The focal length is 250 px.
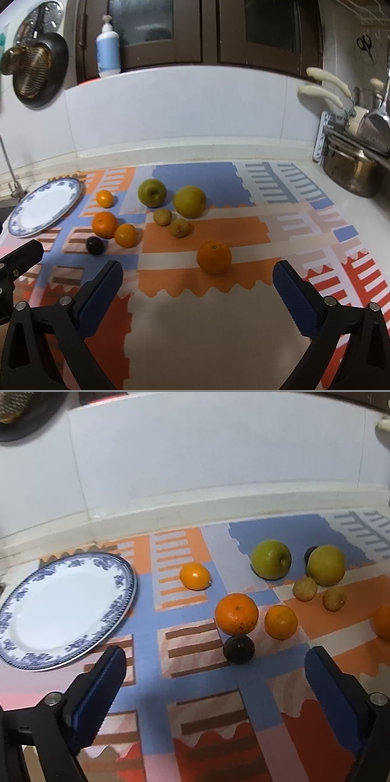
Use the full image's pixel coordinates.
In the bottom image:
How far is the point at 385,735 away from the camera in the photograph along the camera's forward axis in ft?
0.15

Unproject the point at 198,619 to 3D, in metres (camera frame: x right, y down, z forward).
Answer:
(0.003, 0.034, 0.258)

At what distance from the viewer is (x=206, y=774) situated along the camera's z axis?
0.14 metres

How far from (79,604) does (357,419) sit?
615 millimetres

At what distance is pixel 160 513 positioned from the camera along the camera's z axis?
16.44 inches

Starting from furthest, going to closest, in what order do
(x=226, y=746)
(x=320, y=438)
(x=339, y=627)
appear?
(x=320, y=438)
(x=339, y=627)
(x=226, y=746)

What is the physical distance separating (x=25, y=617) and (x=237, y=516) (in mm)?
390

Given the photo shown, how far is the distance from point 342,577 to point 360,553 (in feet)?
0.36

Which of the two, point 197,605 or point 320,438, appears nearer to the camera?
point 197,605

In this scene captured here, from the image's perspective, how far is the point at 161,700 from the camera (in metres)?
0.19

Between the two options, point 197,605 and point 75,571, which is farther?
point 75,571

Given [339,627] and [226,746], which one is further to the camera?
[339,627]

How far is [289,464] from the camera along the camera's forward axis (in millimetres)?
408

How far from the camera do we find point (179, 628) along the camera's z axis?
251 mm

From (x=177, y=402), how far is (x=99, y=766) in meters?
0.46

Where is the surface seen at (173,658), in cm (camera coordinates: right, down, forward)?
(-2.1, 6.6, 22.2)

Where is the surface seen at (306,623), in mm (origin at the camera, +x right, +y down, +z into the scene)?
(114, 38, 235)

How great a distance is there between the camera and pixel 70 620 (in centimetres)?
27.0

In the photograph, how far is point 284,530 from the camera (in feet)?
1.28

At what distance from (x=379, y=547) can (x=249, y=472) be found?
0.27 meters

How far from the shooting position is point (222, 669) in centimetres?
20.9

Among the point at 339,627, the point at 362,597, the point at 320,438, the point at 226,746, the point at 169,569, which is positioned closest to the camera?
the point at 226,746

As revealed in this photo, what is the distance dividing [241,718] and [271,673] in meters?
0.05
